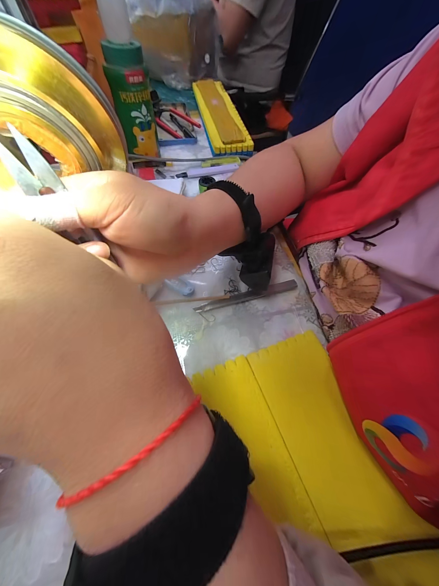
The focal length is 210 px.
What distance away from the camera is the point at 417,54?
0.582 ft

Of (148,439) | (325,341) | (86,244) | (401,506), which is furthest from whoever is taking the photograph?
(325,341)

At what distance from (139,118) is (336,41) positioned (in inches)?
44.80

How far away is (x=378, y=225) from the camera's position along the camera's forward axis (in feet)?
0.64

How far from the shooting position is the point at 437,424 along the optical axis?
0.13 m

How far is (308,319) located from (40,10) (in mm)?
484

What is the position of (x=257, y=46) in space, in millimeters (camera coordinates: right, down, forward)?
(148, -953, 819)

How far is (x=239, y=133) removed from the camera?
42.2 cm

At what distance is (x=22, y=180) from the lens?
12.5 cm

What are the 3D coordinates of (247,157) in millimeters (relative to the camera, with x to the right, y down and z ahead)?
(56, -274, 430)

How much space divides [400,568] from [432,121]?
318 mm

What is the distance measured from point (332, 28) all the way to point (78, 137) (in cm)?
133.8

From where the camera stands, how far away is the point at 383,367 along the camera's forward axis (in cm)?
15.0

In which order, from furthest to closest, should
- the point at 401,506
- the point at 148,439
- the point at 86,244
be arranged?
the point at 401,506, the point at 86,244, the point at 148,439

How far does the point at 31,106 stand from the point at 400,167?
0.26 meters

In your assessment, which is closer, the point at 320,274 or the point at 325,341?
the point at 320,274

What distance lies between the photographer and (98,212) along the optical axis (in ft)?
0.40

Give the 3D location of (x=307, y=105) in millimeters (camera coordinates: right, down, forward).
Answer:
(416, -886, 1002)

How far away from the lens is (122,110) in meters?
0.34

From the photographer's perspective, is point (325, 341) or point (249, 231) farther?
point (325, 341)

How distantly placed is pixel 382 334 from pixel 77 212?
21.1cm

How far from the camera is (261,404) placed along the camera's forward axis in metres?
0.19

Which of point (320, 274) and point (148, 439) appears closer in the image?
point (148, 439)
